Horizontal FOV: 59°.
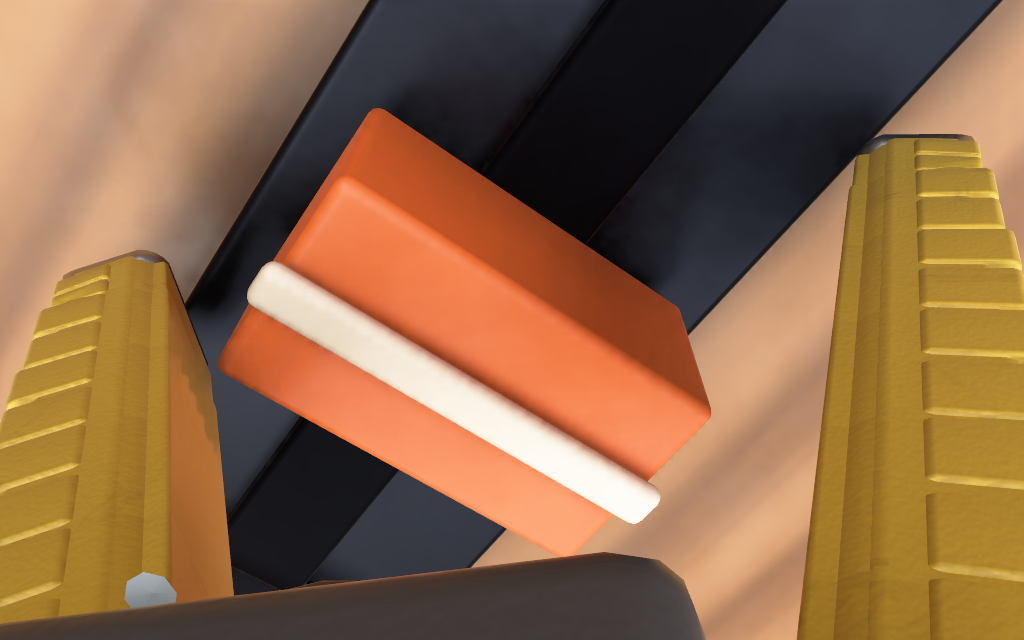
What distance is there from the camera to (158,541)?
94 mm

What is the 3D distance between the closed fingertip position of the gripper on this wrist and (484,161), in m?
0.020

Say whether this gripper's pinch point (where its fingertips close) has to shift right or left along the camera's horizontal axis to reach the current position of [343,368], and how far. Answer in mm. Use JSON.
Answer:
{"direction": "left", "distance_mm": 26}

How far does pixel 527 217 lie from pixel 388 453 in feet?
0.156

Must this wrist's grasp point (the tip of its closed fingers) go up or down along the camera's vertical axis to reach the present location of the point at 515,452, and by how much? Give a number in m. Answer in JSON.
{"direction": "down", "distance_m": 0.032}

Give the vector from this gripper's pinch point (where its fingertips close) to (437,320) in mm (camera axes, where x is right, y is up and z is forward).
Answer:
(-11, -11, -32)

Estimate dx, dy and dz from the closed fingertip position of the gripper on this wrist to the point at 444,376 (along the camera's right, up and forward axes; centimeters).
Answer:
(-1.0, -1.9, -3.1)

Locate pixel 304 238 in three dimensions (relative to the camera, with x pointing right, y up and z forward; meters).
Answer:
(-0.030, 0.012, 0.131)

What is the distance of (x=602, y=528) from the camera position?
249mm

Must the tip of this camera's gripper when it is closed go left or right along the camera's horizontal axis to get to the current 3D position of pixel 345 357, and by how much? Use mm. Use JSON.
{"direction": "left", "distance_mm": 25}

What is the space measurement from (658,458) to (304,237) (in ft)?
0.219

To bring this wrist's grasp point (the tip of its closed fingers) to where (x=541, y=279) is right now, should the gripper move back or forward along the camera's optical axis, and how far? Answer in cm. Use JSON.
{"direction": "back", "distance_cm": 2.6}

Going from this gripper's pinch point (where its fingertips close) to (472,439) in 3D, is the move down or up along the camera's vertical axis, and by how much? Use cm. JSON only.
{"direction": "down", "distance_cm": 3.0}

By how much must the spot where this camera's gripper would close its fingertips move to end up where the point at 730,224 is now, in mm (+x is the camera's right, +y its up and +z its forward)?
(43, 8, 9)

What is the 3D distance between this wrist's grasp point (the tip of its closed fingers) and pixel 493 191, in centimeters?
1.5

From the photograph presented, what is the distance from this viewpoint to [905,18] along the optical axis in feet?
0.521

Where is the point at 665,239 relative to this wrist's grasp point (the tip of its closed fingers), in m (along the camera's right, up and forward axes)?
(0.030, 0.005, 0.011)

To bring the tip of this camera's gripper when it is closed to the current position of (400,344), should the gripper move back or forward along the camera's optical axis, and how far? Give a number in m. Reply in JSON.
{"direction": "back", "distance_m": 0.033}

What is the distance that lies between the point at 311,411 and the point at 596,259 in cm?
5.8

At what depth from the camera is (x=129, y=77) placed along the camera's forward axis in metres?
0.190
